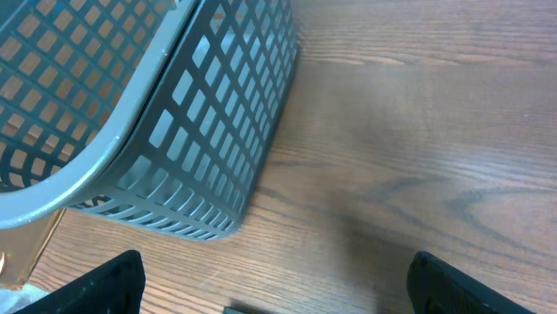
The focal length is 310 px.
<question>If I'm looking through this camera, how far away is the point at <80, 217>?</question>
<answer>50.1 cm.</answer>
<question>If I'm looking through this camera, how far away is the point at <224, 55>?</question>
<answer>26.8 cm.</answer>
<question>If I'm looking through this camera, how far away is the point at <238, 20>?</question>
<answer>28.2 cm.</answer>
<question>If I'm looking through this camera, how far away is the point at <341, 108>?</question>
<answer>45.9 cm.</answer>
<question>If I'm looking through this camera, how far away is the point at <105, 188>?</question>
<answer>17.4 cm.</answer>
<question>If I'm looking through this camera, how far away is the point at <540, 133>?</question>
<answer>36.7 cm.</answer>
